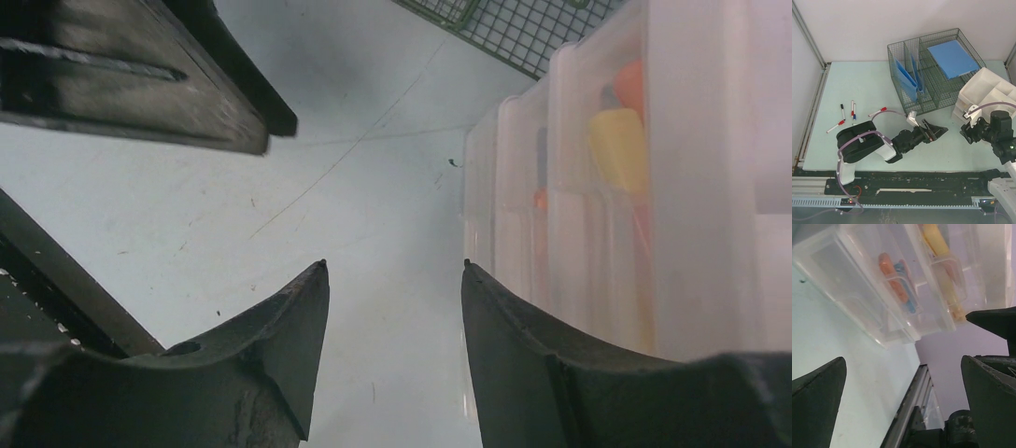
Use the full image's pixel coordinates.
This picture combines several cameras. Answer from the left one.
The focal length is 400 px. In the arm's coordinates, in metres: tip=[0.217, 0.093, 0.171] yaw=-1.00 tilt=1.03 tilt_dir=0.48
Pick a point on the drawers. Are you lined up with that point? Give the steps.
Drawers: pixel (598, 187)
Where the gripper would land if it went straight down: (363, 273)
Gap right in the picture ≈ 0.088 m
Gap up in the picture ≈ 0.035 m
Picture right, in the arm's axes = (cos(yaw), sin(yaw)) = (cos(-1.00), sin(-1.00)) = (0.540, -0.841)
Picture up, in the arm's axes = (-sin(yaw), cos(yaw)) = (0.841, 0.540)
Move = gap right · picture right + gap up · picture up = 0.088 · (0.540, -0.841) + 0.035 · (0.841, 0.540) = (0.077, -0.055) m
New position = tip + move = (0.217, 0.093) + (0.077, -0.055) = (0.294, 0.038) m
Length of the move = √(0.077² + (-0.055)²) = 0.095 m
Lined up (within 0.02 m)? 0.095 ≥ 0.02, so no
